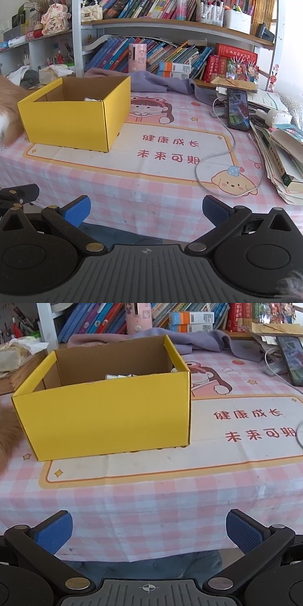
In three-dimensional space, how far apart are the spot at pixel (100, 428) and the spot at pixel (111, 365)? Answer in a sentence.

Between the spot at pixel (100, 428) and the spot at pixel (111, 365), the distance is 0.205 m.

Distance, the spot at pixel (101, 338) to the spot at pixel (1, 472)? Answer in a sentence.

The distance from the spot at pixel (101, 338) to the spot at pixel (1, 472) is 0.491 m.

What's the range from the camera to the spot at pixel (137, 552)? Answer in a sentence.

The estimated depth of the spot at pixel (137, 552) from the camera is 0.381 m.

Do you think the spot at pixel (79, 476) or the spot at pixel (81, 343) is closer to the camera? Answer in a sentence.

Of the spot at pixel (79, 476) and the spot at pixel (81, 343), nearest the camera position is the spot at pixel (79, 476).

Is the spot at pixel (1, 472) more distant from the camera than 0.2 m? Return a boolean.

True

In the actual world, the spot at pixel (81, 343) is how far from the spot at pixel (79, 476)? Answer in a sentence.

The segment joining the spot at pixel (81, 343) and the spot at pixel (79, 476) has a length of 0.506 m.

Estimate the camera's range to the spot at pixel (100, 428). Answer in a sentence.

The spot at pixel (100, 428) sits 0.325 m from the camera.

